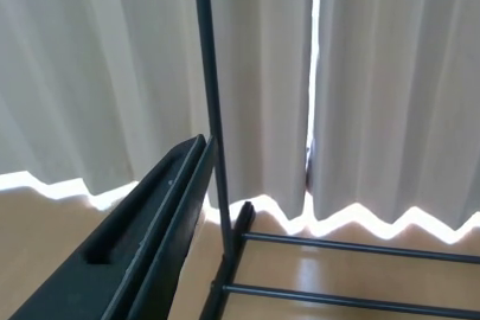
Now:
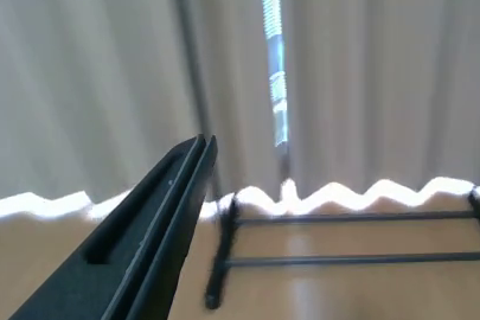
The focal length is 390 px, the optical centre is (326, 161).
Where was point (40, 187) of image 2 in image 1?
[38, 169]
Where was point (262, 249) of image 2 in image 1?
[269, 274]
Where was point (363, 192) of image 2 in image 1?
[392, 220]
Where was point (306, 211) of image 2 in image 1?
[324, 233]
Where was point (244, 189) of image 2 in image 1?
[256, 197]
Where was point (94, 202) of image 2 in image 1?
[92, 192]
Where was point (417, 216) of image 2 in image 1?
[451, 258]
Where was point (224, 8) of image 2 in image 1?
out of view
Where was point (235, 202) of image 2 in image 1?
[246, 211]
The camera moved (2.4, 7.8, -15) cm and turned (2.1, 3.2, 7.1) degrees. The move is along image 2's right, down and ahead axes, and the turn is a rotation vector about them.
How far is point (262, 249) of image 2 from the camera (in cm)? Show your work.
Match in image 1: (269, 274)
Lens distortion: small
With the camera's turn undone = (269, 274) rotated by (-2.1, -3.2, -7.1) degrees = (261, 298)
Disparity in y = 298 − 249 = 49 px
Pixels from centre = 298 − 161 = 137 px
Depth = (focal length × move down − pixels from centre × move ahead) ÷ disparity = (390 × 7.8 − 137 × (-15)) ÷ 49 = (3042 − (-2055)) ÷ 49 = 5097 ÷ 49 = 104.0 cm
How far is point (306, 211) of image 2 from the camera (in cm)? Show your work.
Match in image 1: (324, 233)
Lens distortion: small
With the camera's turn undone = (324, 233) rotated by (-2.1, -3.2, -7.1) degrees = (312, 249)
Disparity in y = 249 − 211 = 38 px
Pixels from centre = 249 − 161 = 88 px
Depth = (focal length × move down − pixels from centre × move ahead) ÷ disparity = (390 × 7.8 − 88 × (-15)) ÷ 38 = (3042 − (-1320)) ÷ 38 = 4362 ÷ 38 = 114.8 cm
